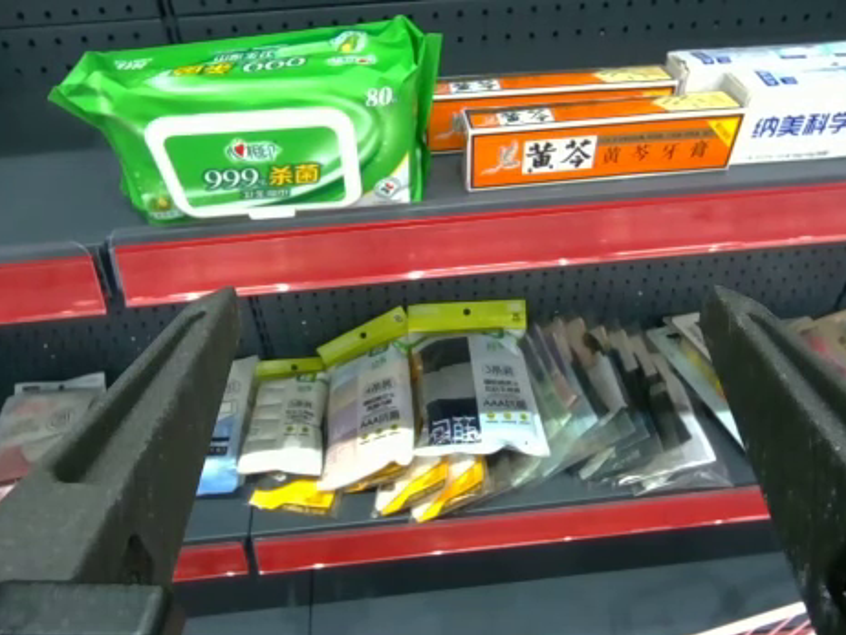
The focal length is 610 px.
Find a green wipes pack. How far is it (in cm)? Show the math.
Pixel: (262, 127)
Endpoints: (110, 144), (429, 106)
Apparent span = √((429 − 110)² + (144 − 106)²) = 321 px
Physical span ≈ 18.5 cm
Distance from the camera = focal length × physical span ÷ apparent span = 610 × 18.5 ÷ 321 = 35.2 cm
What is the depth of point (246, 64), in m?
0.345
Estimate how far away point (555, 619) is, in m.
0.963
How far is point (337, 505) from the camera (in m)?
0.709
